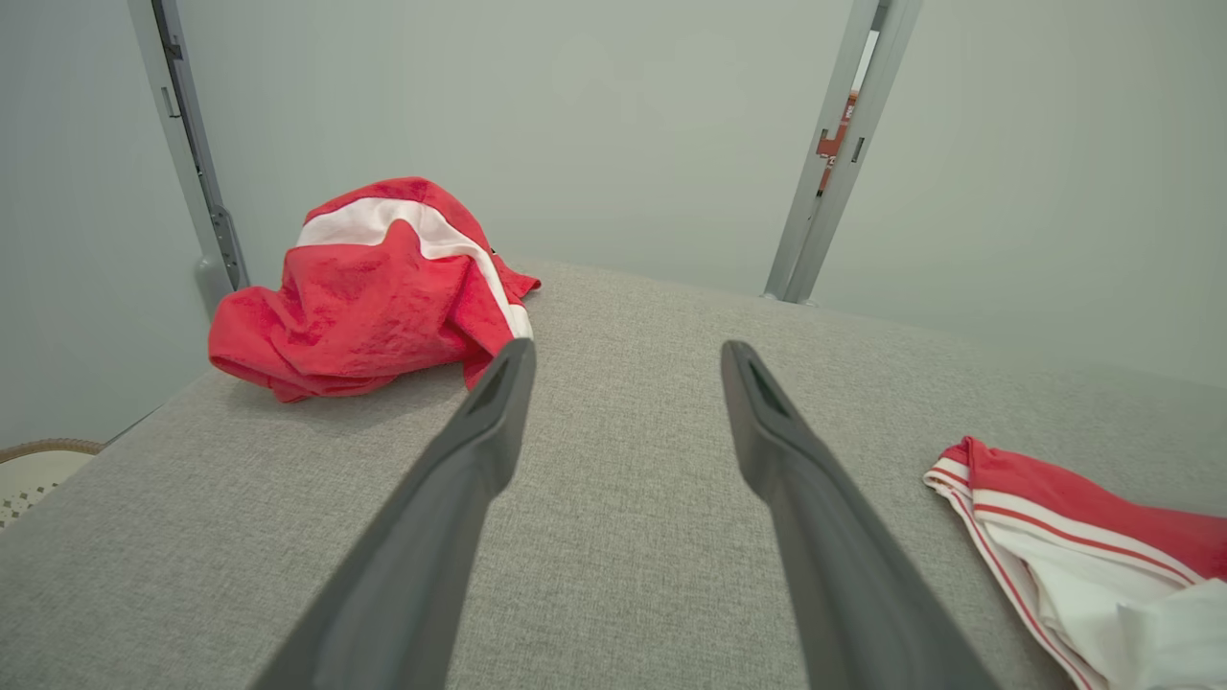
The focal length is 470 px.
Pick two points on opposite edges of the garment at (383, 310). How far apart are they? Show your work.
Physical span ~ 16.0 cm
Edge pixels: (294, 401), (475, 219)
Apparent span = sqrt((475 - 294)**2 + (401 - 219)**2) = 257 px
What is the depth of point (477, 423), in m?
0.081
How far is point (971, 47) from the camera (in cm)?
58.1
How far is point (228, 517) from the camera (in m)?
0.206
